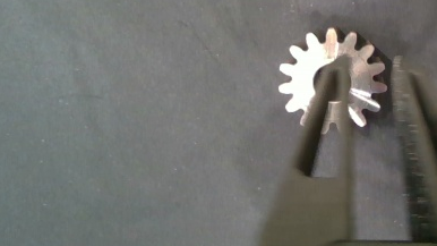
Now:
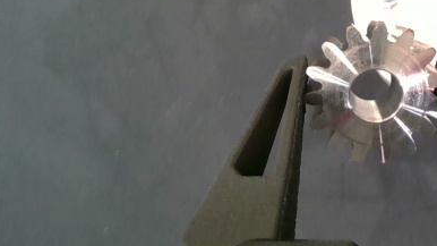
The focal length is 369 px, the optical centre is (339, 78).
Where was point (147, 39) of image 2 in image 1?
out of view
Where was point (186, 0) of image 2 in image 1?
out of view
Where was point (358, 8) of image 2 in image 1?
out of view
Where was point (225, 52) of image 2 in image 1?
out of view
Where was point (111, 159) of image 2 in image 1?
[211, 61]
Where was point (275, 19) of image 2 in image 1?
out of view
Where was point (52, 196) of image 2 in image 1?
[138, 97]
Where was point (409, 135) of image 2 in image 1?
moved
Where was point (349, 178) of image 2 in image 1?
out of view
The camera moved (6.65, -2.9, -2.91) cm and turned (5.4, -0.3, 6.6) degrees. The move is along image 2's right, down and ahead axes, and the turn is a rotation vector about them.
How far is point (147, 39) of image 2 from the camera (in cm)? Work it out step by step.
Match in image 1: out of view, so can't triangulate
Depth ≈ 19.3 cm
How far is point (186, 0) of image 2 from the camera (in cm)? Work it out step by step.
Match in image 1: out of view, so can't triangulate
Depth ≈ 19.0 cm
